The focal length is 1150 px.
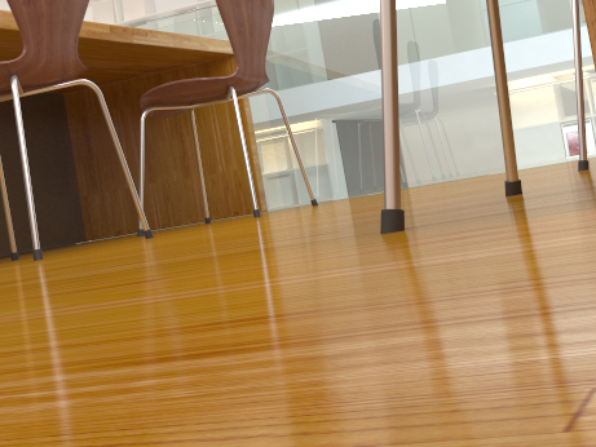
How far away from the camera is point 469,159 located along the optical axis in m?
3.85

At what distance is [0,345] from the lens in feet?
1.42

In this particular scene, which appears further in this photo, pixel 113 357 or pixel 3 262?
pixel 3 262

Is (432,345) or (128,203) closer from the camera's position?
(432,345)

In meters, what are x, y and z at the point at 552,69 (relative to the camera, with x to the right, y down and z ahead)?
(0.84, -0.51, 3.74)

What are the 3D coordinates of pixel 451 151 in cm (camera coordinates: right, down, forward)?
(52, -24, 387)

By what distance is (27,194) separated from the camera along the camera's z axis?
2.15 m

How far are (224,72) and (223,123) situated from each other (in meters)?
0.18

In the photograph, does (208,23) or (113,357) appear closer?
(113,357)

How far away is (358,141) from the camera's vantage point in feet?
13.0

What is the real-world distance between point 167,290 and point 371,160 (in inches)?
133

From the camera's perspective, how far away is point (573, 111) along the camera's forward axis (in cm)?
373

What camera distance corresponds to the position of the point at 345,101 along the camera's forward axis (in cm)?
397

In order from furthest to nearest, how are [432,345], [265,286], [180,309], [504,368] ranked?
[265,286], [180,309], [432,345], [504,368]

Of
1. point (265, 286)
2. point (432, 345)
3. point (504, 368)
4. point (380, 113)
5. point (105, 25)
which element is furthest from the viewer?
point (380, 113)

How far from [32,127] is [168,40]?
78cm

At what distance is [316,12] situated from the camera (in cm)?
398

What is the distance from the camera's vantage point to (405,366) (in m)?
0.23

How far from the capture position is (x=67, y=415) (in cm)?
24

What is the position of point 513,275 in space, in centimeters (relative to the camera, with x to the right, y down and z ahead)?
(7, 2, 37)

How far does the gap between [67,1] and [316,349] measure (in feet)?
7.20

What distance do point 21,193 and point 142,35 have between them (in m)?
0.86

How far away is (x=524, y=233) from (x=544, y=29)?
3.31 m
